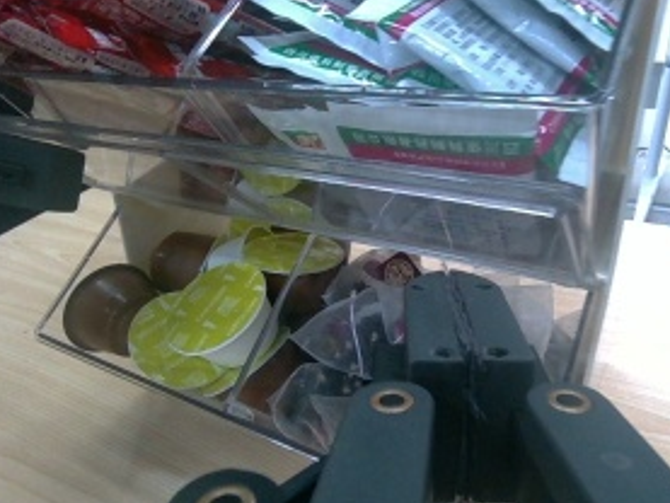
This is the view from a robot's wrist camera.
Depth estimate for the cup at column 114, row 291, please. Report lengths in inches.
approx. 11.0 inches

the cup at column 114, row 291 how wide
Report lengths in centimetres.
approx. 3.5 centimetres

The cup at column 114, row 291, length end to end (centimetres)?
approx. 5.0 centimetres

